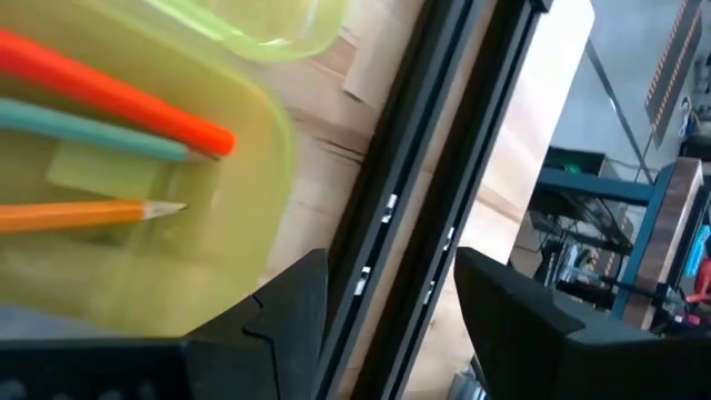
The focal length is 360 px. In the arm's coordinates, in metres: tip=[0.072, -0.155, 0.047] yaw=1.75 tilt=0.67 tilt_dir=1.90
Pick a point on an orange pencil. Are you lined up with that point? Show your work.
Orange pencil: at (60, 216)
Where the gripper would land if lowered straight down: (293, 209)
Offset right in the image ≈ -0.079 m
Offset up in the image ≈ 0.015 m
Image right, in the arm's axes = (cos(yaw), sin(yaw)) = (cos(1.75), sin(1.75)) = (-0.178, 0.984)
Image up, in the arm's axes = (-sin(yaw), cos(yaw)) = (-0.984, -0.178)
Move = offset right × image right + offset up × image up = -0.079 × (-0.178, 0.984) + 0.015 × (-0.984, -0.178) = (-0.001, -0.080) m
Goal = tip + move = (0.072, -0.155) + (-0.001, -0.080) = (0.071, -0.235) m
Length of the move = √((-0.001)² + (-0.080)²) = 0.080 m
Lined up (within 0.02 m)? 0.080 ≥ 0.02, so no
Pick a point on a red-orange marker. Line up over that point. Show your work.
Red-orange marker: at (30, 61)
Where the gripper would land if lowered straight down: (293, 209)
Offset right in the image ≈ -0.077 m
Offset up in the image ≈ 0.057 m
Image right, in the arm's axes = (cos(yaw), sin(yaw)) = (cos(1.75), sin(1.75)) = (-0.178, 0.984)
Image up, in the arm's axes = (-sin(yaw), cos(yaw)) = (-0.984, -0.178)
Move = offset right × image right + offset up × image up = -0.077 × (-0.178, 0.984) + 0.057 × (-0.984, -0.178) = (-0.042, -0.086) m
Goal = tip + move = (0.072, -0.155) + (-0.042, -0.086) = (0.030, -0.241) m
Length of the move = √((-0.042)² + (-0.086)²) = 0.096 m
Lined up to begin with (within 0.02 m)? 0.096 ≥ 0.02, so no
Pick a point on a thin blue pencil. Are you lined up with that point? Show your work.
Thin blue pencil: at (26, 117)
Where the gripper would land if lowered straight down: (293, 209)
Offset right in the image ≈ -0.082 m
Offset up in the image ≈ 0.043 m
Image right, in the arm's axes = (cos(yaw), sin(yaw)) = (cos(1.75), sin(1.75)) = (-0.178, 0.984)
Image up, in the arm's axes = (-sin(yaw), cos(yaw)) = (-0.984, -0.178)
Move = offset right × image right + offset up × image up = -0.082 × (-0.178, 0.984) + 0.043 × (-0.984, -0.178) = (-0.028, -0.088) m
Goal = tip + move = (0.072, -0.155) + (-0.028, -0.088) = (0.044, -0.243) m
Length of the move = √((-0.028)² + (-0.088)²) = 0.092 m
Lined up (within 0.02 m)? 0.092 ≥ 0.02, so no
